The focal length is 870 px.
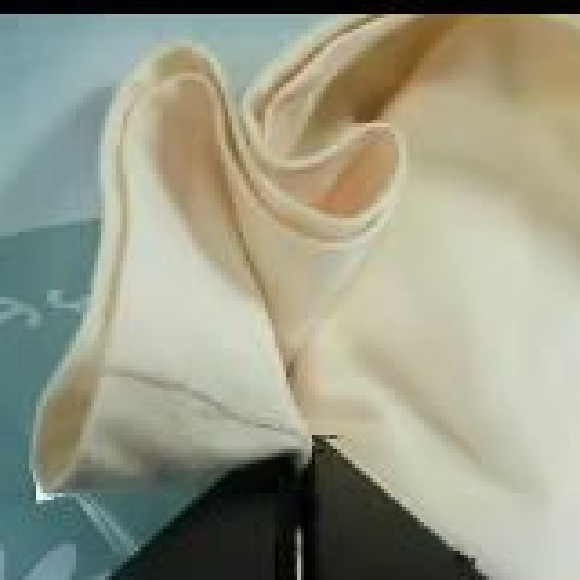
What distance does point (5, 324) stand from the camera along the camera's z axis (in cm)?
19.6

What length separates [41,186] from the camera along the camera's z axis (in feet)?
0.628

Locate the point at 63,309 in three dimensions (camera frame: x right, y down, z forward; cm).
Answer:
(-5.3, 0.5, 20.5)

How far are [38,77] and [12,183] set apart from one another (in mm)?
22

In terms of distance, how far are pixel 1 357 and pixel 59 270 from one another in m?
0.024

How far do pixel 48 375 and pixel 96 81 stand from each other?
6.9cm

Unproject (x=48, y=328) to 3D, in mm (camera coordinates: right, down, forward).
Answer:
(-56, 9, 204)

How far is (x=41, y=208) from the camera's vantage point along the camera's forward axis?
0.193 metres

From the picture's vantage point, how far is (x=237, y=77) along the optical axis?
21.6 cm

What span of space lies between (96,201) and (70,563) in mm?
99

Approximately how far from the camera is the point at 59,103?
0.188m

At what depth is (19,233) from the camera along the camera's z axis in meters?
0.192

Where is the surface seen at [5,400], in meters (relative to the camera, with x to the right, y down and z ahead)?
(-0.066, 0.026, 0.202)

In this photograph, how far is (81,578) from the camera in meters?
0.235

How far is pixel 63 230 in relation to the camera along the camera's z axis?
198 millimetres

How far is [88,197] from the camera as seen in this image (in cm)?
20.0

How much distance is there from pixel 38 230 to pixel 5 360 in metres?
0.031
